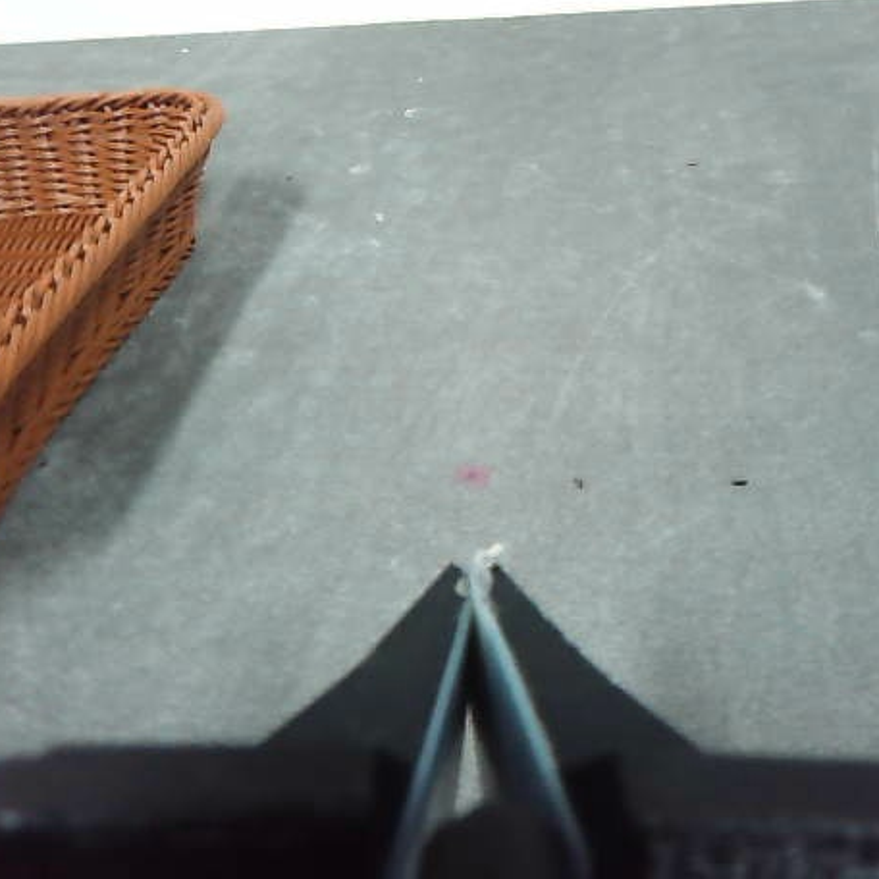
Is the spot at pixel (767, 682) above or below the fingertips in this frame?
below
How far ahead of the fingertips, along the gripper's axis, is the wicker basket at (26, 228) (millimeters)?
approx. 342 mm
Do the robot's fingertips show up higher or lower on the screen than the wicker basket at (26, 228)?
lower
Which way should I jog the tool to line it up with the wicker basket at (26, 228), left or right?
left
